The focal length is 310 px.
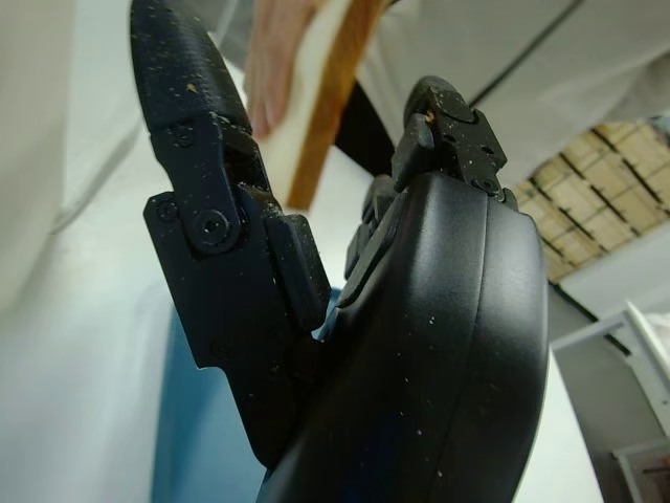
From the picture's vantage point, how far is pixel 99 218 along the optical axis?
0.209 metres

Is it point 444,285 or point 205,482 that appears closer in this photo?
point 444,285

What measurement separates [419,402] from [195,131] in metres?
0.072

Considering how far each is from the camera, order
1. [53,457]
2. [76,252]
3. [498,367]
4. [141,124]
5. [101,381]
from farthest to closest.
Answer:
[141,124] > [76,252] > [101,381] > [53,457] > [498,367]

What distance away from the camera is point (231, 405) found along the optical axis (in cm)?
18.9

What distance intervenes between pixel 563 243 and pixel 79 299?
4237mm

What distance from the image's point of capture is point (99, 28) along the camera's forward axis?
12.64 inches

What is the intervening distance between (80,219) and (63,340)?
0.262 ft

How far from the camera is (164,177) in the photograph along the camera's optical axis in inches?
10.21

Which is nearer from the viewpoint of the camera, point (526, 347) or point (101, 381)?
point (526, 347)

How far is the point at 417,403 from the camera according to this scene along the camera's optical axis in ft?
0.178

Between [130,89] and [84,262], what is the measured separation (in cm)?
19.4

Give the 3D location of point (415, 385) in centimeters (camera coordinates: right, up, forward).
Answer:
(1.6, -2.4, 5.5)

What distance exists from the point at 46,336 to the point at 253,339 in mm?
153

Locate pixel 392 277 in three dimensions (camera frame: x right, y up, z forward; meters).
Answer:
(0.014, -0.007, 0.066)

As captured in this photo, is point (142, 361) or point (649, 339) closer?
point (142, 361)

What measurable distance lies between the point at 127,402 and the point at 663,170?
399.5cm

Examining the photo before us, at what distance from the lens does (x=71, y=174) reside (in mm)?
215

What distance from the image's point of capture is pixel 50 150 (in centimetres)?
13.9

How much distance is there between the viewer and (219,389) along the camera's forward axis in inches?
7.47

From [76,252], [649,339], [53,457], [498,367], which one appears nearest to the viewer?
[498,367]

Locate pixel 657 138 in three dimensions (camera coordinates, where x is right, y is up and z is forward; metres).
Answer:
(2.787, 0.894, 2.524)

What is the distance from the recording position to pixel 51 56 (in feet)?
0.349
